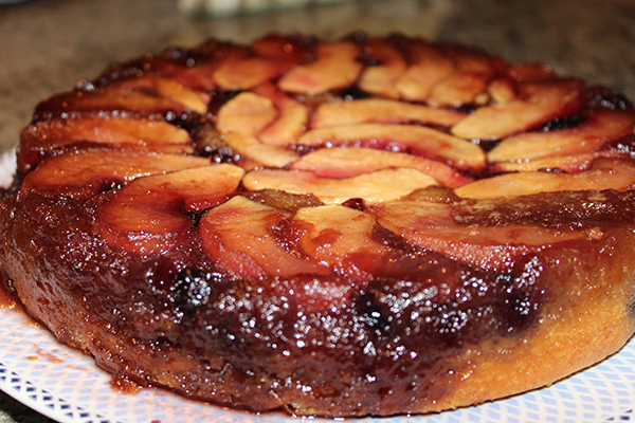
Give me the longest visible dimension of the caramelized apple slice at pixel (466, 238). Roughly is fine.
Maybe 0.07m.

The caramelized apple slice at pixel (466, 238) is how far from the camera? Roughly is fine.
It's about 0.32m away.

